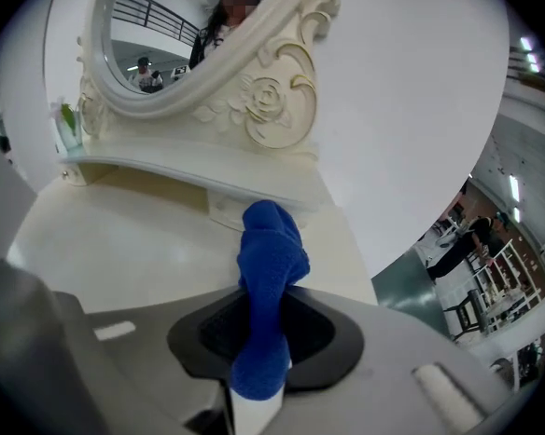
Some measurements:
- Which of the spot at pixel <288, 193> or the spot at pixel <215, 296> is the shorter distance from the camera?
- The spot at pixel <215, 296>
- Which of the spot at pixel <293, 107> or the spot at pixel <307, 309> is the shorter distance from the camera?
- The spot at pixel <307, 309>
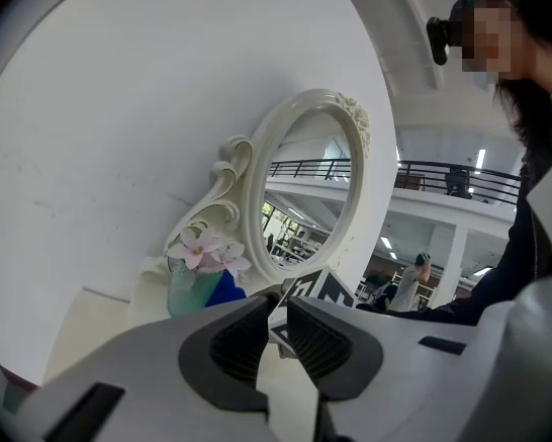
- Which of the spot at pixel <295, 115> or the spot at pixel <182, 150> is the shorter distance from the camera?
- The spot at pixel <182, 150>
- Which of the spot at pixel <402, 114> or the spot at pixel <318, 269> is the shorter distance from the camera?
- The spot at pixel <318, 269>
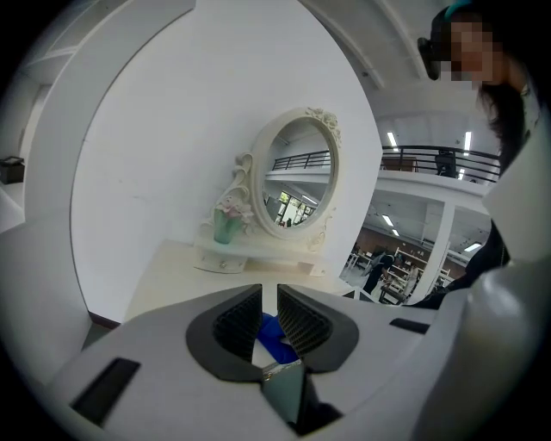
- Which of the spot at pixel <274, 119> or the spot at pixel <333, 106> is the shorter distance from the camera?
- The spot at pixel <274, 119>
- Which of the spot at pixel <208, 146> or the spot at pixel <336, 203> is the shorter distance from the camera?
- The spot at pixel <208, 146>
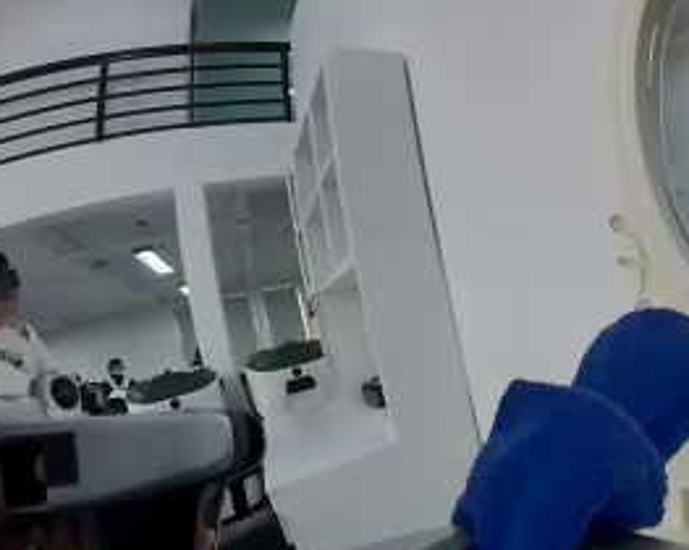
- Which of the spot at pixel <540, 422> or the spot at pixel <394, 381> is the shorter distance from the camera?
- The spot at pixel <540, 422>
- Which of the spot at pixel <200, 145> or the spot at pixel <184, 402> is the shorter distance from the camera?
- The spot at pixel <184, 402>
